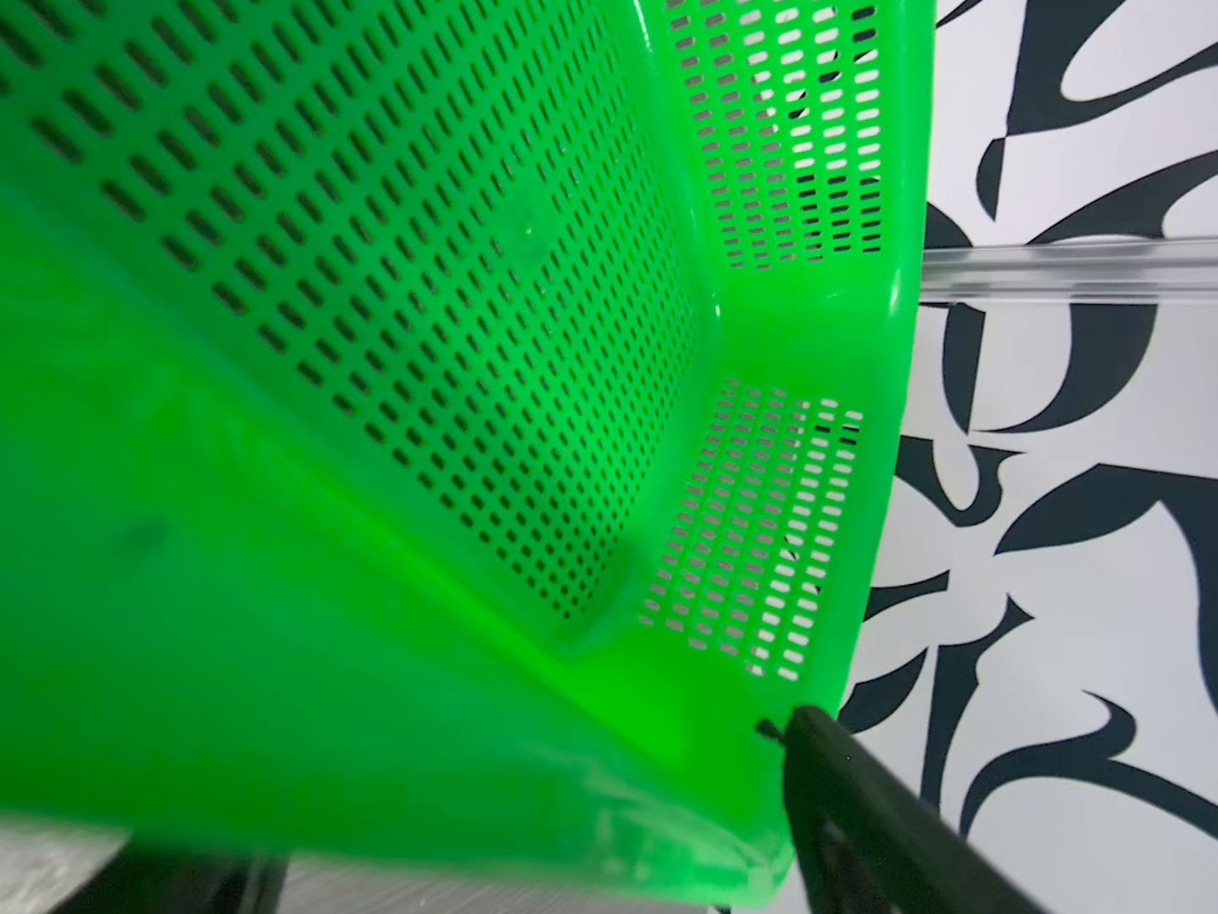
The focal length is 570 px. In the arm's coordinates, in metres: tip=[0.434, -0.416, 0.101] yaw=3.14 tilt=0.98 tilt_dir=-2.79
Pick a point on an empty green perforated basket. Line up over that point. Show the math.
Empty green perforated basket: pixel (317, 280)
Where the gripper would land: (274, 608)
Gap right in the picture ≈ 0.016 m
Gap up in the picture ≈ 0.074 m
Picture right, in the arm's axes = (cos(yaw), sin(yaw)) = (cos(3.14), sin(3.14)) = (-1.000, 0.002)
Picture up, in the arm's axes = (-sin(yaw), cos(yaw)) = (-0.002, -1.000)
Move = gap right * picture right + gap up * picture up = 0.016 * (-1.000, 0.002) + 0.074 * (-0.002, -1.000) = (-0.016, -0.074) m
New position = tip + move = (0.434, -0.416) + (-0.016, -0.074) = (0.418, -0.490) m
Distance to move = sqrt((-0.016)^2 + (-0.074)^2) = 0.076 m
Lined up to begin with (within 0.02 m)? 0.076 >= 0.02, so no
